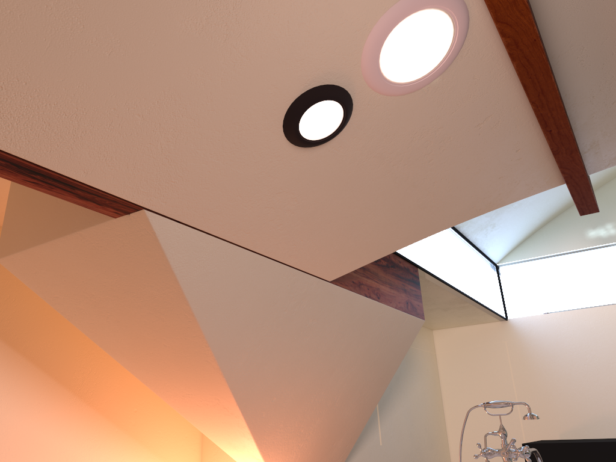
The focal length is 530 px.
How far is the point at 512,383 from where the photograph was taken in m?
5.29

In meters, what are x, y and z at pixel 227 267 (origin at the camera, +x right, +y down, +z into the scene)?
(-0.29, 0.06, 1.93)

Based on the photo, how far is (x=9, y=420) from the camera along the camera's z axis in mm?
2423

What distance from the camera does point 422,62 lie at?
5.39ft

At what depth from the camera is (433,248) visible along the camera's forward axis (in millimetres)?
4077

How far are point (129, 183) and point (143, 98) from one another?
26 cm

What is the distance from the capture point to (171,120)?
55.5 inches

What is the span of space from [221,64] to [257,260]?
0.84m

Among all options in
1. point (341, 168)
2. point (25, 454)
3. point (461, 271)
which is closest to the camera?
point (341, 168)

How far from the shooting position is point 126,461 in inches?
114

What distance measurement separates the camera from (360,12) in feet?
4.70

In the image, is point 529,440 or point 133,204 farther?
point 529,440

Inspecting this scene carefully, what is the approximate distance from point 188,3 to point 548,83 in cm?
132

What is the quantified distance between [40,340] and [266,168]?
1.65 m

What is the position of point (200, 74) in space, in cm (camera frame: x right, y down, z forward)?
(-27, -45, 135)

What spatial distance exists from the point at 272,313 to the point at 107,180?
0.99m

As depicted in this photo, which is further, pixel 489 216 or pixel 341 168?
pixel 489 216

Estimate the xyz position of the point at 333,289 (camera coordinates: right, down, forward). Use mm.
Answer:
(119, 172, 2491)

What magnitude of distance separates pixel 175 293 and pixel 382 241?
38.8 inches

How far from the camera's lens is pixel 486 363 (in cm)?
548

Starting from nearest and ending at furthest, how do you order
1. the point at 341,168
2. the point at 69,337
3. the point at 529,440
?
the point at 341,168
the point at 69,337
the point at 529,440

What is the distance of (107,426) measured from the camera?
9.31 ft

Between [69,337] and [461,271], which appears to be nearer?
[69,337]
